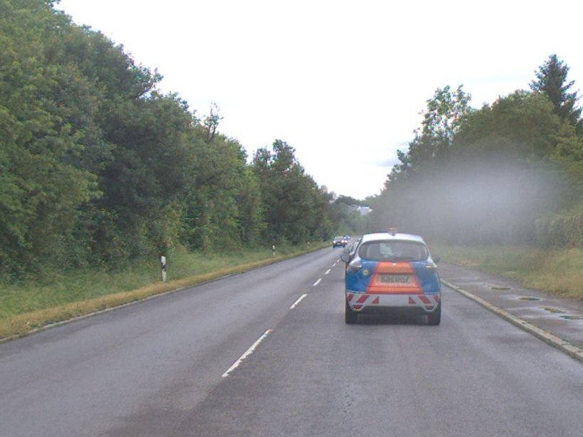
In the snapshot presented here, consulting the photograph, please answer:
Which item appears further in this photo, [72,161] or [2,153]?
[72,161]

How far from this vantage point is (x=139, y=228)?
171 ft

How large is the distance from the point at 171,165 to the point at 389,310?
2742 centimetres

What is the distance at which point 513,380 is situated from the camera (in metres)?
12.4

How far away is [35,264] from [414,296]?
714 inches

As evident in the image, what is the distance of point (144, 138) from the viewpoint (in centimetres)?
4464

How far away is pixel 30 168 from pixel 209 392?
21.7 metres

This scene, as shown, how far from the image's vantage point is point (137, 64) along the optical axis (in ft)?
150

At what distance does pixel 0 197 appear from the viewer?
30.2m

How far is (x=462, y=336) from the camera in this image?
1778 centimetres

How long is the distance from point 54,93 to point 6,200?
8.54m

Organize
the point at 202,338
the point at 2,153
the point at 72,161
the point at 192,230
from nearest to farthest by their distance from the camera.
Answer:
the point at 202,338, the point at 2,153, the point at 72,161, the point at 192,230

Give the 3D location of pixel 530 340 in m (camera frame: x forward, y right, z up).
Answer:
(16.91, 3.57, -1.75)

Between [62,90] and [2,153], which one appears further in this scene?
[62,90]

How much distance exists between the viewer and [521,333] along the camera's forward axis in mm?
18464

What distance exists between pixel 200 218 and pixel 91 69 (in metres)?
22.3

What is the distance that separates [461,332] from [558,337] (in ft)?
6.65

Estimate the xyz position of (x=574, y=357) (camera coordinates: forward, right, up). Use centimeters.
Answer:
(1466, 369, -172)

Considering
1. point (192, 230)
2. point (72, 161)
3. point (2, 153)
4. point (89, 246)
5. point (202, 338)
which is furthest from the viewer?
point (192, 230)

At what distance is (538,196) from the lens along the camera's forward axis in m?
67.2

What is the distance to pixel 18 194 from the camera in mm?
30671

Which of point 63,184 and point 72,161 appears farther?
point 72,161

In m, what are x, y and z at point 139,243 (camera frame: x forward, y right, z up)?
(48.81, -6.35, -1.03)
